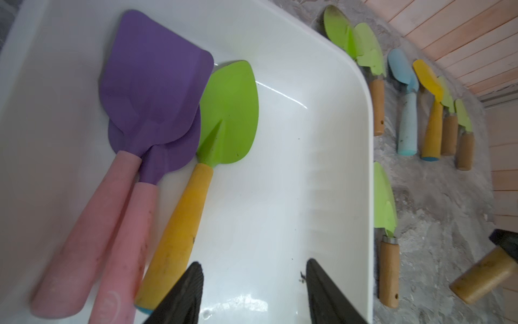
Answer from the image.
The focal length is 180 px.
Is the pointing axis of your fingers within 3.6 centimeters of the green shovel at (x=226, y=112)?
no

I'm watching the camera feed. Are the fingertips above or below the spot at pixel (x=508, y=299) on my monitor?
above

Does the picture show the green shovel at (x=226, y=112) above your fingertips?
yes

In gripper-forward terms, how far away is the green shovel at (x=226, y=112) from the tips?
11.9 centimeters

